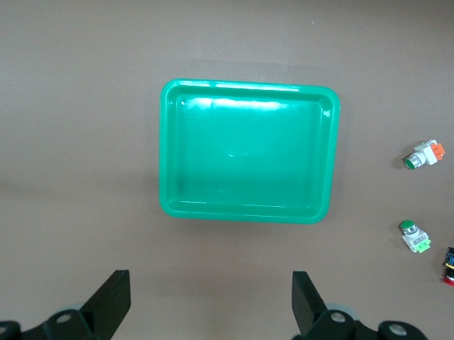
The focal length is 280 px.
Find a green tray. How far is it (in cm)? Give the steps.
Location: (248, 148)
Opposite edges: (160, 147), (334, 156)
Size in the image = sqrt((334 - 160)**2 + (156 - 147)**2) = 174 px
Real size ~ 33.0 cm
Distance from the camera = focal length * real size / size in the image = 280 * 33.0 / 174 = 53.1 cm
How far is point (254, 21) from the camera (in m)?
0.509
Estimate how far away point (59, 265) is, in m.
0.590
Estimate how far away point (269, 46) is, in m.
0.516
